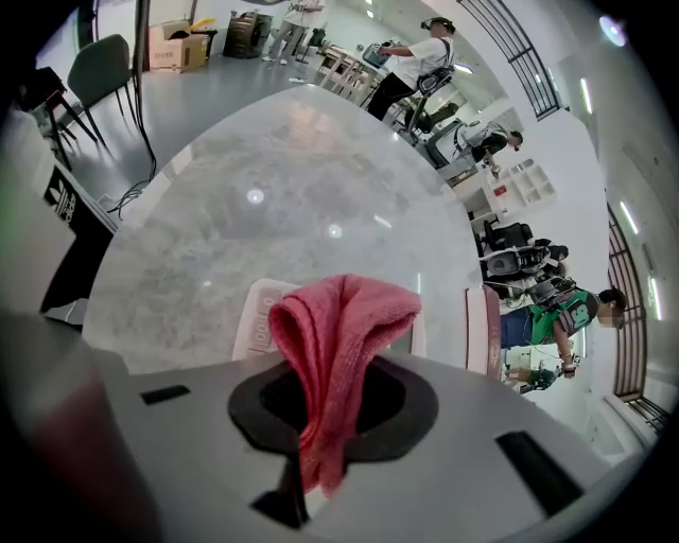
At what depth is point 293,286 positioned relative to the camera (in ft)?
0.403

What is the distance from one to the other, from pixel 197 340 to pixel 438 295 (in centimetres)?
31.0

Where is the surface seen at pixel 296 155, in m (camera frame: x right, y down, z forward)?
(-0.053, -0.137, 0.171)

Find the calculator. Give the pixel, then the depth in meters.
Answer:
(259, 317), 0.103 meters

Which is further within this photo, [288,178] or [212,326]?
[288,178]

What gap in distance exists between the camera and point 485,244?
97.48 inches

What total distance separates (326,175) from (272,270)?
0.450ft

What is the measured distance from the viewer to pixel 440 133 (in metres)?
2.498

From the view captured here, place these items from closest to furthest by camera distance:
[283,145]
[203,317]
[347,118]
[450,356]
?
[203,317] < [283,145] < [450,356] < [347,118]

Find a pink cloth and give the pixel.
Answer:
[337,329]

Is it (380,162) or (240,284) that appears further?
(380,162)

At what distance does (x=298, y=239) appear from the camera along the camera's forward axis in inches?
5.79

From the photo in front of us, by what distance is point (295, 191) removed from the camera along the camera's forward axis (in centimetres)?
15.8

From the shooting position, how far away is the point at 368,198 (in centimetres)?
21.1

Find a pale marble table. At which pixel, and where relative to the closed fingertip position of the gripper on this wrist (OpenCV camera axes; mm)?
[265, 211], offset (-61, -104, 30)

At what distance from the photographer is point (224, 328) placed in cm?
9.9

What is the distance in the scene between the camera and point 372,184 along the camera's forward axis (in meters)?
0.226

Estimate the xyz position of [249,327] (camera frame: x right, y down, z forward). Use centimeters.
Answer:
(-6.2, 4.3, 10.0)

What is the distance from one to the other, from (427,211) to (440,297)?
17.4 cm

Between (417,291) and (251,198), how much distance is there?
23.2 cm
